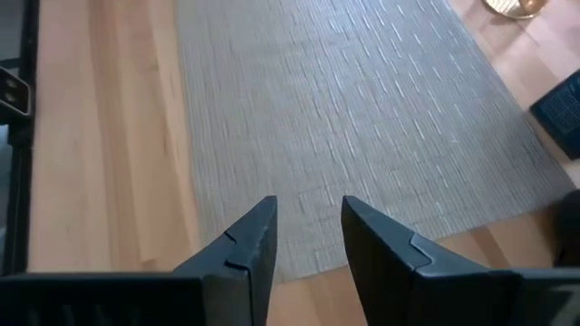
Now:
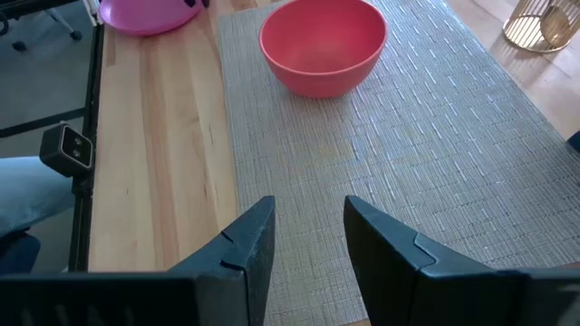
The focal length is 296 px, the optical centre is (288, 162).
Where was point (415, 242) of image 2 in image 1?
on the gripper
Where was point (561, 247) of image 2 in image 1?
[502, 202]
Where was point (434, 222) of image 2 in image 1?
[390, 178]
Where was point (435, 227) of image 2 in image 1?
[391, 184]
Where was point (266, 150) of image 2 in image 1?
[225, 104]
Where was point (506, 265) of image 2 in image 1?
[454, 221]
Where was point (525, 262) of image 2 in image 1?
[470, 216]
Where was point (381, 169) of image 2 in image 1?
[342, 126]
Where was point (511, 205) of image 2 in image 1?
[463, 163]
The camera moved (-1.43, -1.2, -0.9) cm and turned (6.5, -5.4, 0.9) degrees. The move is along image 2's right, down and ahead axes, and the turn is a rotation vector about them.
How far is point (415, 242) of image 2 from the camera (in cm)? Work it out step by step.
In image 1: it moves with the camera, so can't triangulate
Depth by eye ≈ 7.0 cm
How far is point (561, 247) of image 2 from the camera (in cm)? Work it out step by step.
In image 1: (502, 202)
Lens distortion: small
Without the rotation = (502, 202) rotated by (-6.5, 5.4, -0.9) degrees = (554, 238)
Parallax in y = 238 - 247 = -9 px, too small to triangulate
Depth by eye ≈ 26.7 cm
